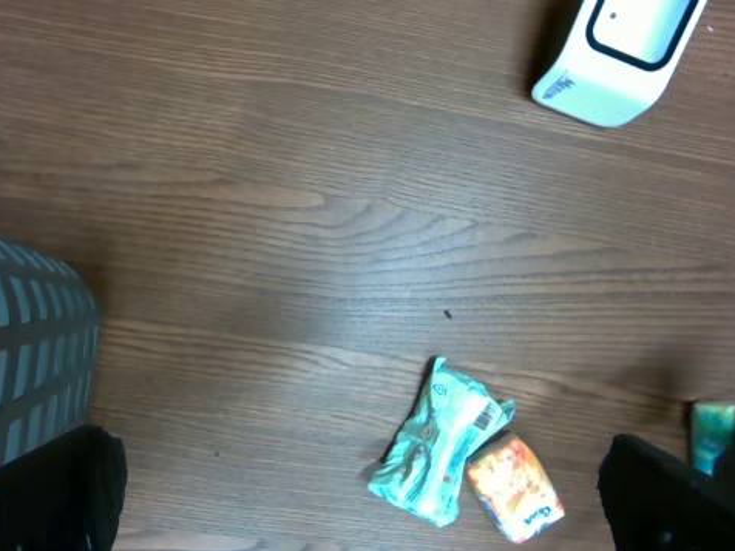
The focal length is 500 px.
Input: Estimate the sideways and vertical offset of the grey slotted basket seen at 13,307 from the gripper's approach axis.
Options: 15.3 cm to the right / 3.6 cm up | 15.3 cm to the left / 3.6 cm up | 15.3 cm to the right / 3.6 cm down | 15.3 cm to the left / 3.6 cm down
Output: 15.3 cm to the left / 3.6 cm down
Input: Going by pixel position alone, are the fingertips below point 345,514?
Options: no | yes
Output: no
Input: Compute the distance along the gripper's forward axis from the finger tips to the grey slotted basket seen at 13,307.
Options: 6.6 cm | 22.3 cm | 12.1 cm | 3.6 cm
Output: 12.1 cm
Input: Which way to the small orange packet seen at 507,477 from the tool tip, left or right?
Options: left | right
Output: right
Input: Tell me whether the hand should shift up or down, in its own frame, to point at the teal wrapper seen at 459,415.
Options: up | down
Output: down
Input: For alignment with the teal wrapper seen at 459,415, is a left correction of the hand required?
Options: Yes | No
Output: No
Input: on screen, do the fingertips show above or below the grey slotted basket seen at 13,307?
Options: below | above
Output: below
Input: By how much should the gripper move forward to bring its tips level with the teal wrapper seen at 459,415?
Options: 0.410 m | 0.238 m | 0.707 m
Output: 0.238 m
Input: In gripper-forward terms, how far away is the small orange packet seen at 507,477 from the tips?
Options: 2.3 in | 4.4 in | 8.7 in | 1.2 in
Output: 8.7 in
